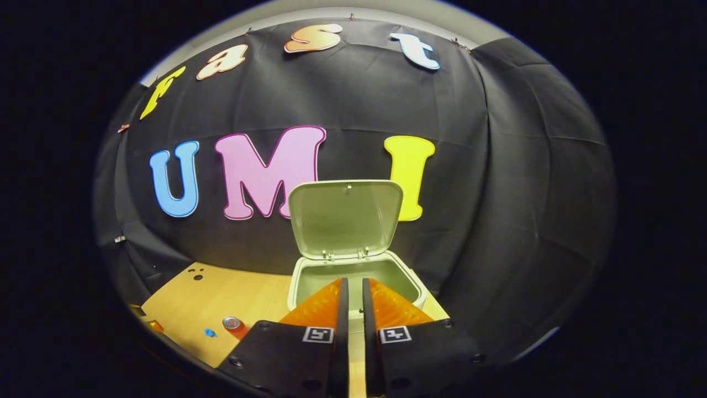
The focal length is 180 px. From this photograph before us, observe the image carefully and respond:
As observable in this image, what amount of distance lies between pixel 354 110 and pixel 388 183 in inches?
12.38

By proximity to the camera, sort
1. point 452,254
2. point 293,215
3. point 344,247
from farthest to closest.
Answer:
point 452,254, point 344,247, point 293,215

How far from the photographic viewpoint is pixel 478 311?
48.7 centimetres

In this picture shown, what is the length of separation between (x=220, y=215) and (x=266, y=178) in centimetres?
24.6

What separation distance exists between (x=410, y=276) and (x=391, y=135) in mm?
424

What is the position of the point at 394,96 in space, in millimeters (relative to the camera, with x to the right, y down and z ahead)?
(123, -379, 437)

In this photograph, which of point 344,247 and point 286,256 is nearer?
point 344,247

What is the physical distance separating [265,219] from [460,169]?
694 mm

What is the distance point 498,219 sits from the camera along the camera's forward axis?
1.642ft

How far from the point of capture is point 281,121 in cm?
42.4

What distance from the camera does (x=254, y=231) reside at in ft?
1.737

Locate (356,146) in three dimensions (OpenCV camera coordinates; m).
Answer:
(0.007, -0.189, 0.476)

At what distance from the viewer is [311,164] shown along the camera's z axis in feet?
1.560

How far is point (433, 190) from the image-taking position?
1.803 ft

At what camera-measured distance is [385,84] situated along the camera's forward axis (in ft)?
1.379

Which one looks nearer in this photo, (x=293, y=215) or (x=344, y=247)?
(x=293, y=215)

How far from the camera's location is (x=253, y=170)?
453mm

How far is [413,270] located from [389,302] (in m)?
0.640

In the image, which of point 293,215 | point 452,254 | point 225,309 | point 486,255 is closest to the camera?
point 293,215

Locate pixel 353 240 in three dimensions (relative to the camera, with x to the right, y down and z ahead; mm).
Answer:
(0, 77, 343)

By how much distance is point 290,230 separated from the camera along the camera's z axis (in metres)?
0.541

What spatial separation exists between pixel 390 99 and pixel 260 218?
583 mm

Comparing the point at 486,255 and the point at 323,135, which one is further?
the point at 486,255
